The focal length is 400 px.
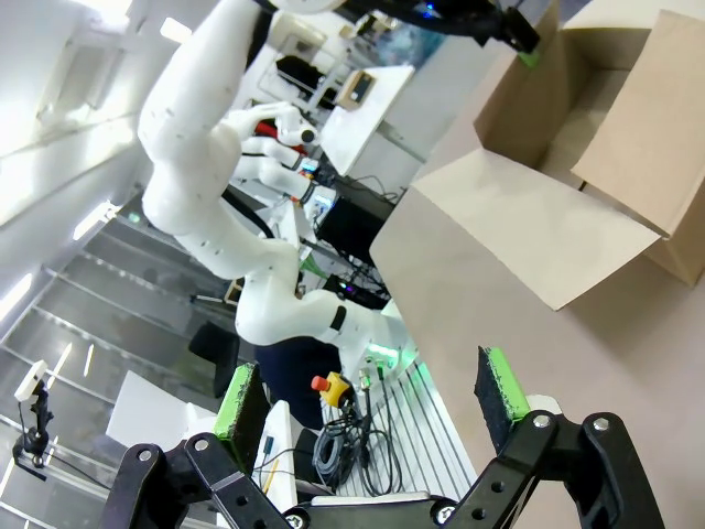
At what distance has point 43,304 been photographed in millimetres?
3364

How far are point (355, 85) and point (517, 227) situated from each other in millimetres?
2053

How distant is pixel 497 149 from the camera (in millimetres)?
530

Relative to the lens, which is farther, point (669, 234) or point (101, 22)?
point (101, 22)

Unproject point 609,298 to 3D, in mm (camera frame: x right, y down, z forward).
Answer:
(278, 29, 382)

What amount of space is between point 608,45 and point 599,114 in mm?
105

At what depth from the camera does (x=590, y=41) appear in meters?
0.438

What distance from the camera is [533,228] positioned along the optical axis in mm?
334

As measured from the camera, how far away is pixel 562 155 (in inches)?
20.65

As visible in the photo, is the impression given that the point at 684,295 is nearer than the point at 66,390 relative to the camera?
Yes

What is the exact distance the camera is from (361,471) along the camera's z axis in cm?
73.1

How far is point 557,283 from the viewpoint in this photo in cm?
27.4

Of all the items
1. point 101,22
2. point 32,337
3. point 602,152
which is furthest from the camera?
point 32,337

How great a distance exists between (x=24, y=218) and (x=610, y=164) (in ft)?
13.006

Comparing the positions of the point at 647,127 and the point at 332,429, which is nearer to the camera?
the point at 647,127

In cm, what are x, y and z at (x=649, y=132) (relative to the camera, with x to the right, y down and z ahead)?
(26.3, -12.5, 27.9)

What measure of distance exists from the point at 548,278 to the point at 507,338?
22.6 cm

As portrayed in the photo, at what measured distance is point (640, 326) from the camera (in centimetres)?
33.5

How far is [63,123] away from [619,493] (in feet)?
12.806

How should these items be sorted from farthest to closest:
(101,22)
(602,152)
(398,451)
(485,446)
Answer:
(101,22) → (398,451) → (485,446) → (602,152)

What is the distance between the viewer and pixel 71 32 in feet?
6.332

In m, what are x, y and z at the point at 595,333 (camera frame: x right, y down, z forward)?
(0.259, 0.067, 0.380)

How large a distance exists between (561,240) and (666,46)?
9.65 inches
